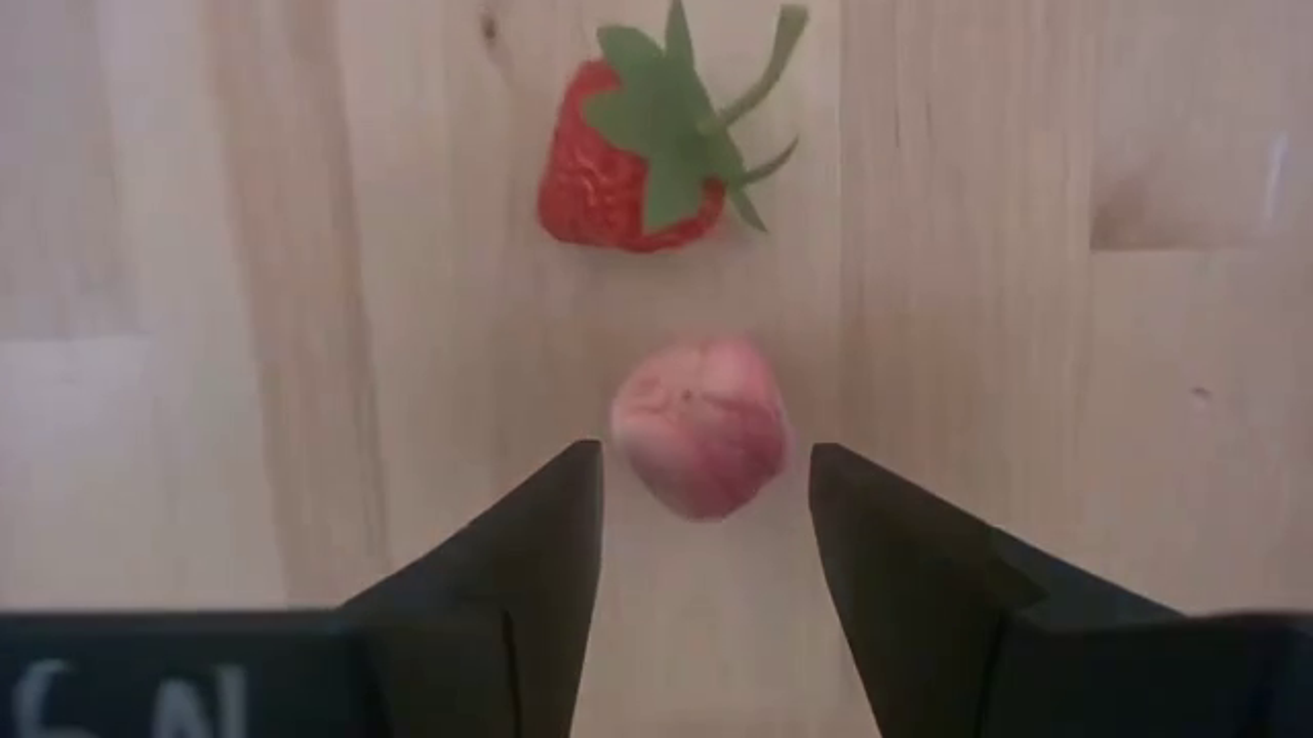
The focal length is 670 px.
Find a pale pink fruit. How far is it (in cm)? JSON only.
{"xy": [700, 427], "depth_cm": 10.6}
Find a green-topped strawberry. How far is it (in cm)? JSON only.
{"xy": [645, 173], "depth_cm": 9.8}
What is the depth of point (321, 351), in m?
0.14
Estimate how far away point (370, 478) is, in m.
0.14
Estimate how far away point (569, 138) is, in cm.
10.2
